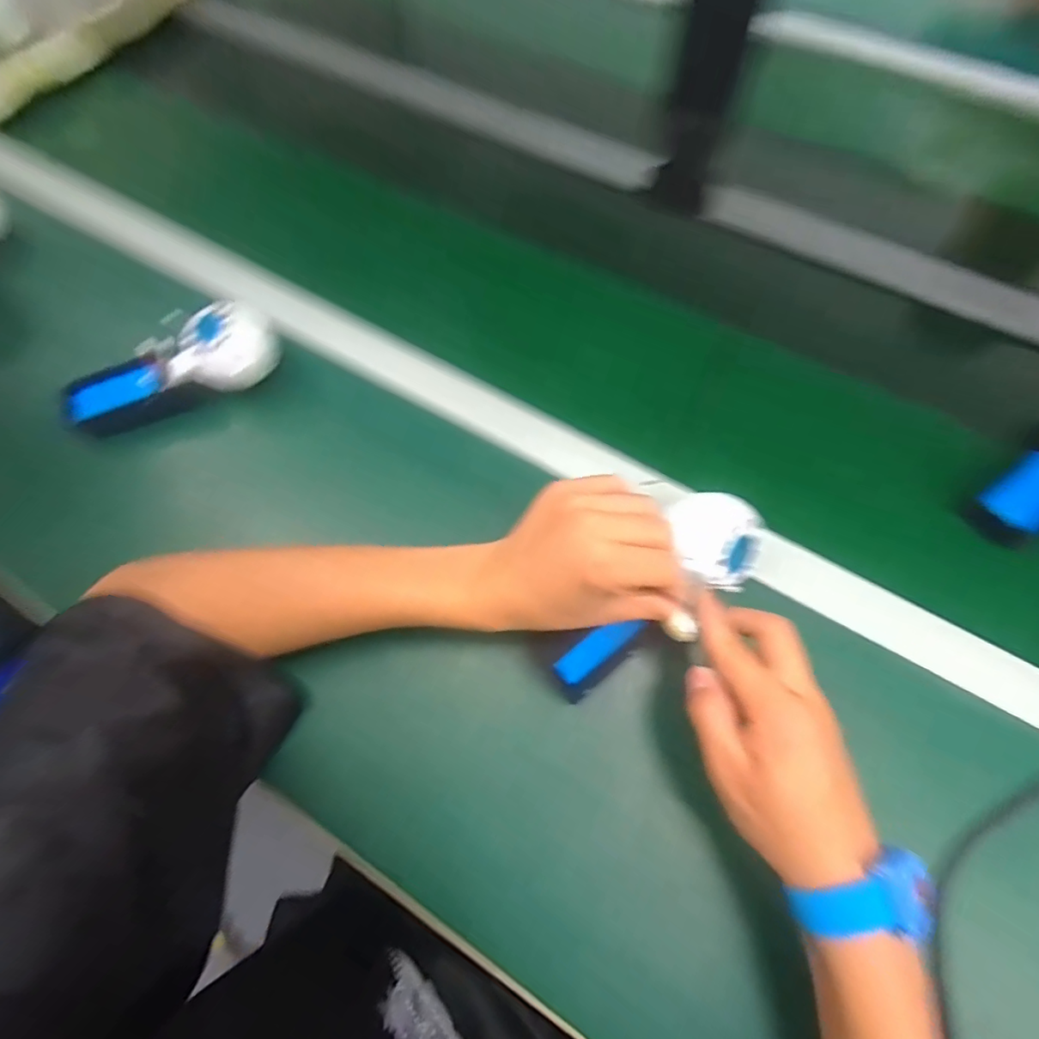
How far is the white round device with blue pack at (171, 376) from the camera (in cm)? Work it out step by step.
Endpoints: (70, 426), (273, 324)
True size ≈ 18.9 cm
Size in pixels = sqrt((273 - 70)^2 + (426 - 324)^2) = 227 px
Focal length ≈ 510 px
Distance from the camera = focal length * true size / size in pixels = 510 * 18.9 / 227 = 42.5 cm
